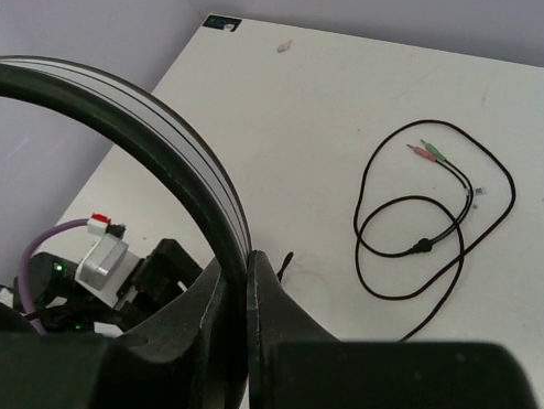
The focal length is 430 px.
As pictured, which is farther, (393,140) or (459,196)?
(393,140)

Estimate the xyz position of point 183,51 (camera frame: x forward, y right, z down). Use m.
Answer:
(0.974, -0.201, -0.346)

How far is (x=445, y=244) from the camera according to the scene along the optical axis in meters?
0.53

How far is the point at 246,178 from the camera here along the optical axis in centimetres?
72.3

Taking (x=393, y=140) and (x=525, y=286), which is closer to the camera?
(x=525, y=286)

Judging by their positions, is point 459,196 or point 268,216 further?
point 268,216

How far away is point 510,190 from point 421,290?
164mm

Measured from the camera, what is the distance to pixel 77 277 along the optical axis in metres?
0.42

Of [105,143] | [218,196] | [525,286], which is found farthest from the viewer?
[105,143]

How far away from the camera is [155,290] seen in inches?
17.53

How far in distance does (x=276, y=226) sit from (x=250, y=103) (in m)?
0.27

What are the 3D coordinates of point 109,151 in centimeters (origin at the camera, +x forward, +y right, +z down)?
(92.9, -35.3, -11.5)

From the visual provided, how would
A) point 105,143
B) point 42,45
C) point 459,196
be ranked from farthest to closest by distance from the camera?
1. point 105,143
2. point 42,45
3. point 459,196

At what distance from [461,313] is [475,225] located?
0.361 ft

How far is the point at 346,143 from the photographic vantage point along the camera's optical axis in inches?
26.23

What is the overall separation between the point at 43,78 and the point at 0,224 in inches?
35.22

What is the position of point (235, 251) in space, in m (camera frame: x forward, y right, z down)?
(0.112, -0.010, 0.012)

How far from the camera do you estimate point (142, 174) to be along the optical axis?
844 mm

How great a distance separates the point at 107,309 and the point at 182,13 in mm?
755

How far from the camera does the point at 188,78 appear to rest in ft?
3.01

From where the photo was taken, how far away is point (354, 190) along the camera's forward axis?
24.56 inches

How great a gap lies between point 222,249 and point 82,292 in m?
0.41

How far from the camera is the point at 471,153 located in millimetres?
571
